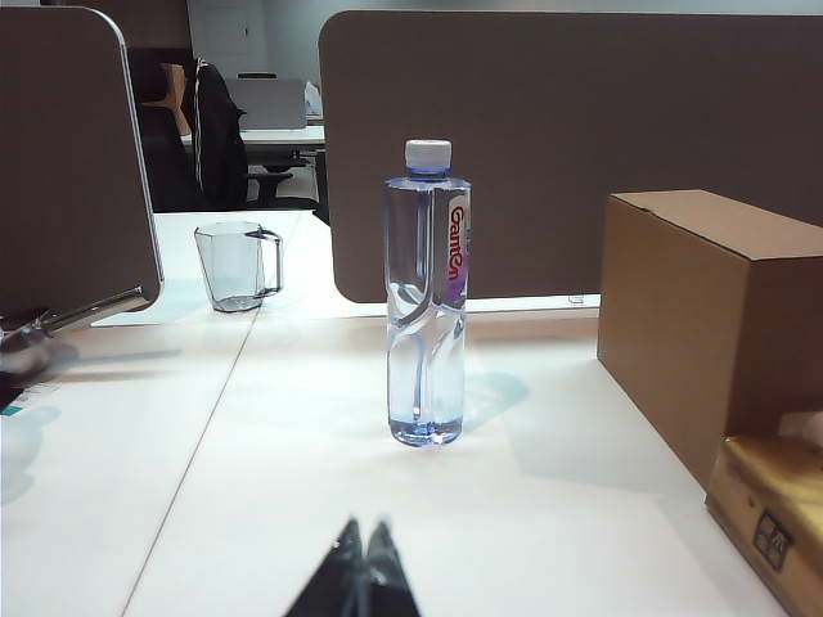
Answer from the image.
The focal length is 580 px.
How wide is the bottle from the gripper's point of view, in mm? 59 millimeters
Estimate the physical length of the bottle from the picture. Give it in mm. 234 millimeters
